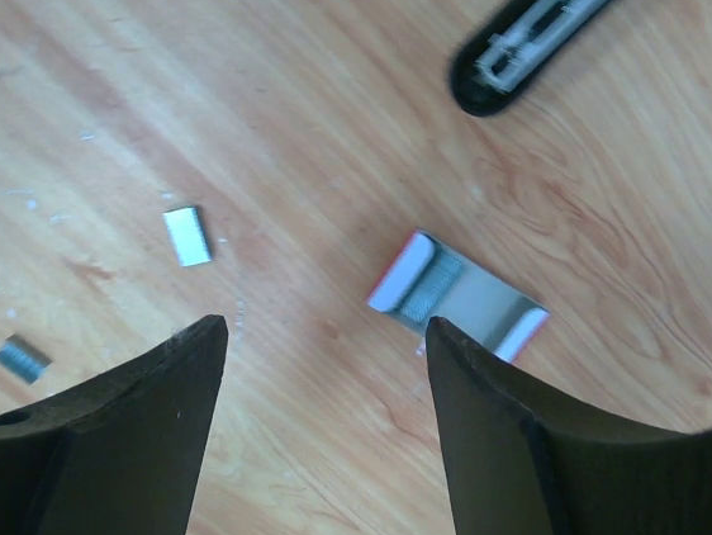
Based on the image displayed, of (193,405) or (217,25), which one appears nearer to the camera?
(193,405)

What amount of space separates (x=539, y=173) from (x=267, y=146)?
11.3 centimetres

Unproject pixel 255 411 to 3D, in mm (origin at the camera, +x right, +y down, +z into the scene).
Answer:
(-50, 71, 242)

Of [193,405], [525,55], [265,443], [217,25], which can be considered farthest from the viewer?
[265,443]

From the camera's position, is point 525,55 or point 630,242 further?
point 630,242

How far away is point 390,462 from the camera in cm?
25.3

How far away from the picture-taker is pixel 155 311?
8.81 inches

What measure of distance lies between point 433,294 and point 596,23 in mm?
125

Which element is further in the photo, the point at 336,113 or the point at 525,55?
the point at 336,113

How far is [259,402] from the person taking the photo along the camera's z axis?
24.0cm

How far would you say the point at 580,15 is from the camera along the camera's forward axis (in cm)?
16.8

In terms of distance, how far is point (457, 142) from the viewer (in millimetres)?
202

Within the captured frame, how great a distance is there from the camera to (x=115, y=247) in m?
0.214

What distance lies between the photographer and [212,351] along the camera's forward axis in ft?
0.431

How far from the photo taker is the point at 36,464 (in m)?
0.057

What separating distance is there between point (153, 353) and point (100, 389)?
0.072 feet

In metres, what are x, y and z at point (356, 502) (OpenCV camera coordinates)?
(0.000, 0.124, 0.261)

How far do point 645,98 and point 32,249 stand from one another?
0.266 metres

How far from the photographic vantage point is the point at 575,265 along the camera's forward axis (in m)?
0.219

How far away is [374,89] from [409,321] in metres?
0.101

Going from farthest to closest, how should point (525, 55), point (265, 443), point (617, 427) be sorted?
point (265, 443) > point (525, 55) > point (617, 427)

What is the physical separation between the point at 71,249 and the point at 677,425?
30.1 cm

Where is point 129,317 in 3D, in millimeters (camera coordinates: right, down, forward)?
(-104, 23, 225)
